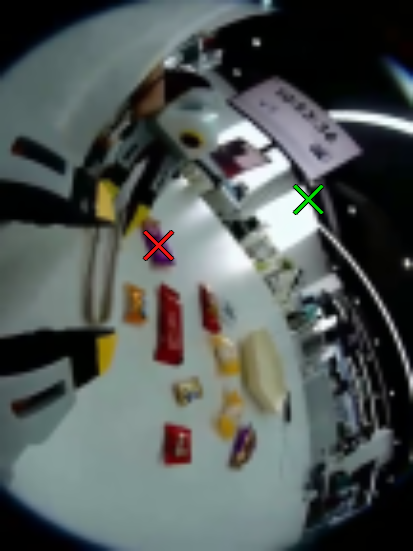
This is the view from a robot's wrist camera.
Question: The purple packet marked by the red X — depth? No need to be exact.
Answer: The purple packet marked by the red X appears at a camera distance of 10 in.

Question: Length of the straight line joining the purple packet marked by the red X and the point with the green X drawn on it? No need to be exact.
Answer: The direct distance between the purple packet marked by the red X and the point with the green X drawn on it works out to 221 in.

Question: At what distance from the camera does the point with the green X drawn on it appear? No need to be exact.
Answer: The point with the green X drawn on it has a depth from the camera of 167 in.

